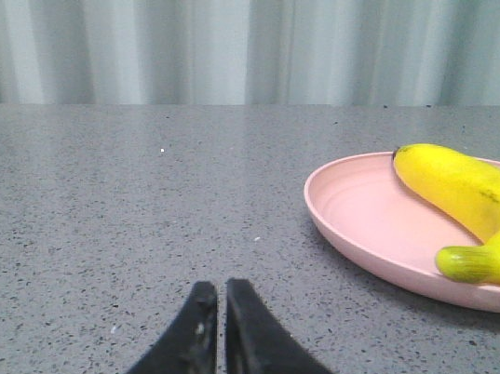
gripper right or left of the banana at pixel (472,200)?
left

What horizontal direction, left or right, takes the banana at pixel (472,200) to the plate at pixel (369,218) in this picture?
left

